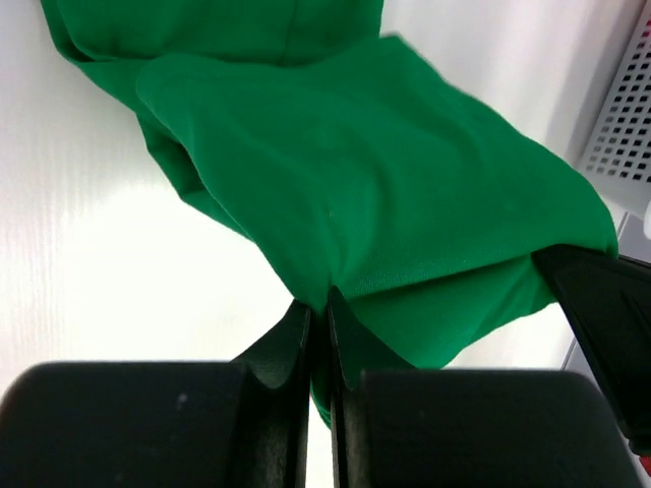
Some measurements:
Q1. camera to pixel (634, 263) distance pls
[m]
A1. ~0.160 m.

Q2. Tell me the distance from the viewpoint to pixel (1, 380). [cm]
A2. ~26.7 cm.

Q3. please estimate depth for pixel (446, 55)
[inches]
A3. ~12.8 in.

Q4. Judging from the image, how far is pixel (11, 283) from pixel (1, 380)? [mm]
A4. ~73 mm.

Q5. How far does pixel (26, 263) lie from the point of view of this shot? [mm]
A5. ~248 mm.

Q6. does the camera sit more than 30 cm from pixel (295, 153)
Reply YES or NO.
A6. NO.

